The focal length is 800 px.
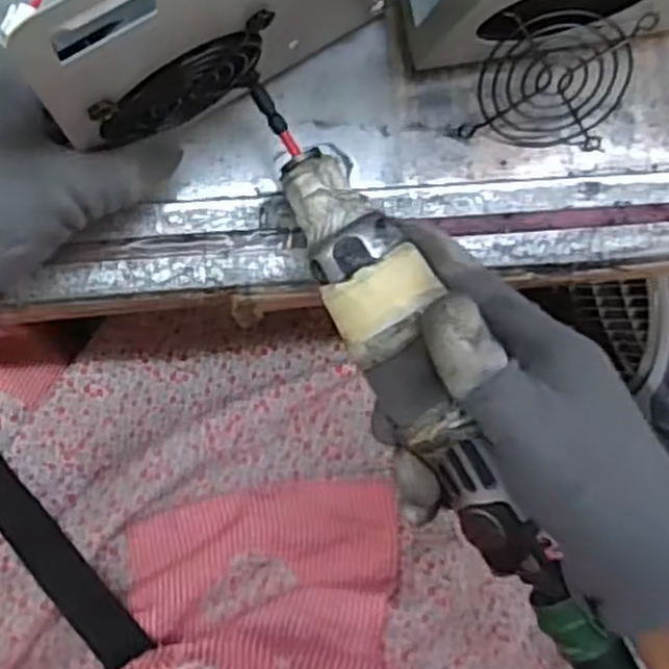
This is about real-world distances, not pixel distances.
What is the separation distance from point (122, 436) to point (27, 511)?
0.240 ft

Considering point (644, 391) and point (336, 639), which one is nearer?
point (336, 639)

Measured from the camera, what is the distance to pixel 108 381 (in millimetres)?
494

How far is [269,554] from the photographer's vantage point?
1.394 feet

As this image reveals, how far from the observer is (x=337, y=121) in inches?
14.01

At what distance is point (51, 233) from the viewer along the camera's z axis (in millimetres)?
275

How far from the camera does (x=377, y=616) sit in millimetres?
403

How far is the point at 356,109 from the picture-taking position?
359 mm

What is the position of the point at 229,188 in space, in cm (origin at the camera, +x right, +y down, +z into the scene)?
(-4.7, -6.6, 34.8)

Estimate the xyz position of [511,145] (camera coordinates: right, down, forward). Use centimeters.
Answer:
(8.1, -9.0, 37.4)

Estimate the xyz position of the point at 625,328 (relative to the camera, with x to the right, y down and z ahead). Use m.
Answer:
(0.256, -0.011, 0.753)

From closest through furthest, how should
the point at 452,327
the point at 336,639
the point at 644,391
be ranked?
the point at 452,327 < the point at 336,639 < the point at 644,391

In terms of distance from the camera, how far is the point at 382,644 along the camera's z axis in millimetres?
394

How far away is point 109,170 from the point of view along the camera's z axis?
285 millimetres

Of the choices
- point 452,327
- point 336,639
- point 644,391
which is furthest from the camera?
point 644,391

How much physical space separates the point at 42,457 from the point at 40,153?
9.25 inches

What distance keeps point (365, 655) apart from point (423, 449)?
13.1 cm

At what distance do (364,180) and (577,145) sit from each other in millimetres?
103

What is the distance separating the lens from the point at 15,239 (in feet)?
0.871

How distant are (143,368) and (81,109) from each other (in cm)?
28.1

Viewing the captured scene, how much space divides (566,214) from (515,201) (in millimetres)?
24

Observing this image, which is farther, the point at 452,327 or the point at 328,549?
the point at 328,549
